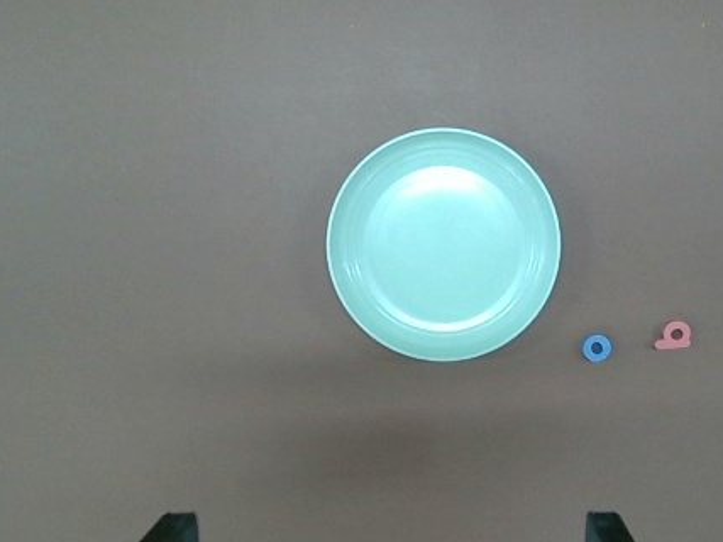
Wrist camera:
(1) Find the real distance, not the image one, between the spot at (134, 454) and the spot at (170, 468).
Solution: 1.3 inches
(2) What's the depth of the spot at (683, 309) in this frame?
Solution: 22.1 inches
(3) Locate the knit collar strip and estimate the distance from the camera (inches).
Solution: not visible
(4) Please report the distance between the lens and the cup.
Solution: not in frame
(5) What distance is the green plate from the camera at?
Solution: 22.4 inches
